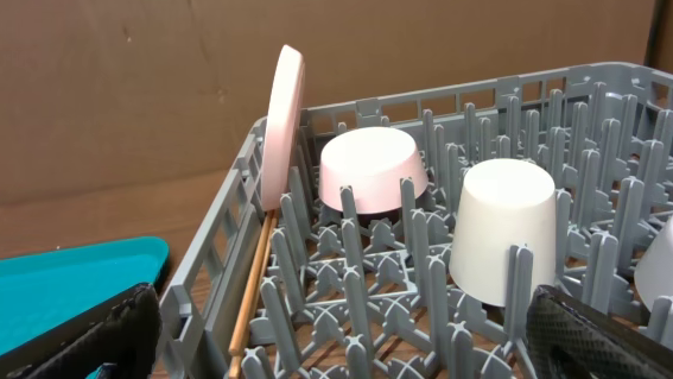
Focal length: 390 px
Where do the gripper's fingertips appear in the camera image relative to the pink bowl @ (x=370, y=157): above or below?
below

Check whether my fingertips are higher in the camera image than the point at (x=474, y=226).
no

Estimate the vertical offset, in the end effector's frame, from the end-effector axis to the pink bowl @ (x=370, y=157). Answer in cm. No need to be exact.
8 cm down

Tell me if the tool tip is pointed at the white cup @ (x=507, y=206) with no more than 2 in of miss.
no

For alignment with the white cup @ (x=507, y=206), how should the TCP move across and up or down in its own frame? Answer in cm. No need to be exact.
10 cm right, 5 cm down

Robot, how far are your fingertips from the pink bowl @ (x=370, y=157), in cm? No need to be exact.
29 cm

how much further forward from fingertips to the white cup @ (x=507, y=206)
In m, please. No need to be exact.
0.13 m

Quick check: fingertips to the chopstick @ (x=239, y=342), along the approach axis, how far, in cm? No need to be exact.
12 cm

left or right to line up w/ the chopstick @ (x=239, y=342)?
left

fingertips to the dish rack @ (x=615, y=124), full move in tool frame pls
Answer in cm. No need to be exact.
30 cm right, 6 cm down, 33 cm forward

